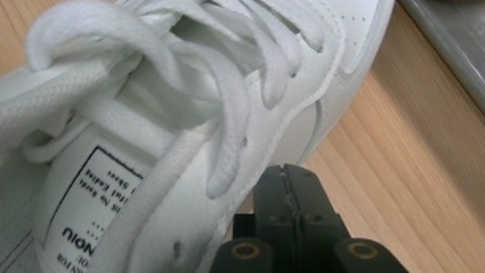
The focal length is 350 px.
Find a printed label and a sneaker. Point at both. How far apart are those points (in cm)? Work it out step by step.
Printed label: pixel (104, 184), depth ≈ 10.2 cm
Sneaker: pixel (187, 85), depth ≈ 9.3 cm
Difference across the image ≈ 3.8 cm
Depth difference = 10.2 − 9.3 = 0.9 cm
Total distance = √(difference across the image² + depth difference²) = √(3.8² + 0.9²) = 3.9 cm
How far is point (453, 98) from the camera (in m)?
0.201
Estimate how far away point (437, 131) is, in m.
0.195
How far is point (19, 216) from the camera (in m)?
0.133
